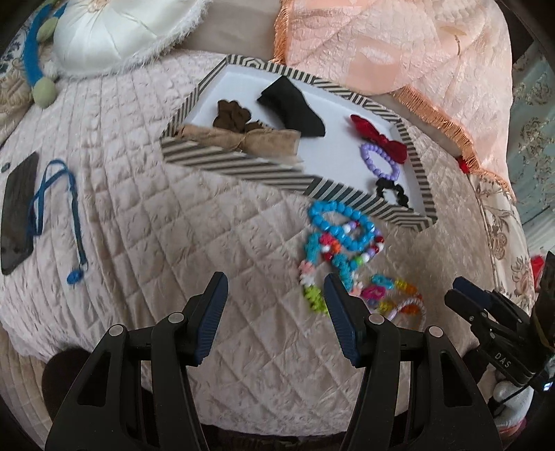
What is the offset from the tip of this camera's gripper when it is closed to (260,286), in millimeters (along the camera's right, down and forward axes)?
(-11, 12, 34)

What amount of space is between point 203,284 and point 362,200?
0.17m

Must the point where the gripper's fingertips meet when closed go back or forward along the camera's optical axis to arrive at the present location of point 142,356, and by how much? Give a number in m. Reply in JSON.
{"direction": "back", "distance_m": 0.069}

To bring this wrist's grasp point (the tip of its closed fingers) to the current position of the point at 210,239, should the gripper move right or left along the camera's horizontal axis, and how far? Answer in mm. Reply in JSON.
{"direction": "left", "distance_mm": 53}

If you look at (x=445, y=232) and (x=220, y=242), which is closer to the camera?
(x=220, y=242)

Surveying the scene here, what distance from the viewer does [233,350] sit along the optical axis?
0.14 metres

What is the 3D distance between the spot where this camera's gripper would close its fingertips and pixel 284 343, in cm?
6.0

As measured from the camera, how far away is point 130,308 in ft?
0.42

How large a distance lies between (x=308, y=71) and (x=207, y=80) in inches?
10.08

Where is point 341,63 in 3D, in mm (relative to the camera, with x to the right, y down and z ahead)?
(141, -346, 337)

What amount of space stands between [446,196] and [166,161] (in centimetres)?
47.7

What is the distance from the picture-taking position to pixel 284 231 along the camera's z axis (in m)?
0.19

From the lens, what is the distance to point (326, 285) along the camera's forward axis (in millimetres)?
112

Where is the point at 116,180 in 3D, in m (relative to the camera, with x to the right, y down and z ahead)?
(-0.157, -0.047, 0.167)

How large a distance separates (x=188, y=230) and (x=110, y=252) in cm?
7.4

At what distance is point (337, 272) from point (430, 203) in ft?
0.58

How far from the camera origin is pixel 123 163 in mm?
176

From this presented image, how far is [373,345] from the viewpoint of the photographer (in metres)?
0.07

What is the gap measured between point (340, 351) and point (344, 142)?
0.26m

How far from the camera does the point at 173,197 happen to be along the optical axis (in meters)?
0.18

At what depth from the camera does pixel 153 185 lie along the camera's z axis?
6.99 inches

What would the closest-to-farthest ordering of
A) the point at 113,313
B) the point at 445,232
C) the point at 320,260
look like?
the point at 113,313
the point at 320,260
the point at 445,232

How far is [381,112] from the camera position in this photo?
0.32 metres

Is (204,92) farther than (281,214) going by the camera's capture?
Yes

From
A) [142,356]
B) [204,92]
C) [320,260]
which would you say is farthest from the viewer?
[204,92]

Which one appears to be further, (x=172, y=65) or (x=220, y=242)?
(x=172, y=65)

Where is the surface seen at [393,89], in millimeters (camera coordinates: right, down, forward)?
(262, -305, 347)
